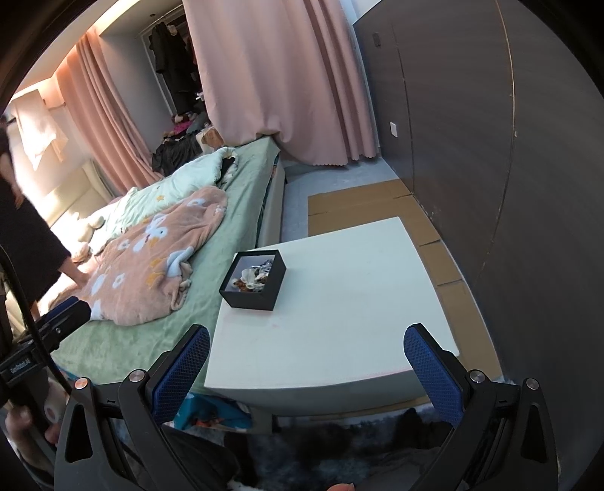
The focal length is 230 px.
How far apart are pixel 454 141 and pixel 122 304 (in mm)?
1201

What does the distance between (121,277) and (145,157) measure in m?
1.632

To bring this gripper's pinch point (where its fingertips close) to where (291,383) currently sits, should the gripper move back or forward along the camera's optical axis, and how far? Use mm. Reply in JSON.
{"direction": "forward", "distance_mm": 200}

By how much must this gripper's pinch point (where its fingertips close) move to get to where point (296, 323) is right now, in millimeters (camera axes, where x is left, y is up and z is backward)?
(18, -78, -284)

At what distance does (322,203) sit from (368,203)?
302mm

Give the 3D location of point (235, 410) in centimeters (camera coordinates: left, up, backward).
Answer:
(15.1, -32.4, -41.0)

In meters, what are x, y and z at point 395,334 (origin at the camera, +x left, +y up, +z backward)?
(-0.144, -0.119, -0.342)

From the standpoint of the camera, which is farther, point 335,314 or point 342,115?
point 342,115

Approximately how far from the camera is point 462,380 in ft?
0.203

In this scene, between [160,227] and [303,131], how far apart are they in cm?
130.2

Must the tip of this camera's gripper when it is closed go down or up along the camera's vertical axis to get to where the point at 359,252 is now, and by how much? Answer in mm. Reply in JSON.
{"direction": "up", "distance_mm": 53}

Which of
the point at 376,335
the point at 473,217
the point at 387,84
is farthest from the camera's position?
the point at 387,84

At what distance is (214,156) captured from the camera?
1.050 m

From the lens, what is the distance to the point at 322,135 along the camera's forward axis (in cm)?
154.8

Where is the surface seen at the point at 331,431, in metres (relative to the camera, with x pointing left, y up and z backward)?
(-0.081, -0.536, -0.583)

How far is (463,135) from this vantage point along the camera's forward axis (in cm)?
55.9

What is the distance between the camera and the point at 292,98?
4.405 ft

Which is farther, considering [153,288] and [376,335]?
[153,288]

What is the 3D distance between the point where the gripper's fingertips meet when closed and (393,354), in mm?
256

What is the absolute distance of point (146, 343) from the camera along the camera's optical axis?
47.0 cm

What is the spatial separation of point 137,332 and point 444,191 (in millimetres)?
1230

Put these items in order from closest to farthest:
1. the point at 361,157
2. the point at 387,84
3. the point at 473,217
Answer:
the point at 473,217 → the point at 387,84 → the point at 361,157

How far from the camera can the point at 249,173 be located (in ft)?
3.451

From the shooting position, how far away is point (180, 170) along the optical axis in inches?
41.14

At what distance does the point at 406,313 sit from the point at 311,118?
1591mm

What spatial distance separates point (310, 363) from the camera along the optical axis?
1.143 feet

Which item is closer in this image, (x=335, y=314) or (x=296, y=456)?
(x=335, y=314)
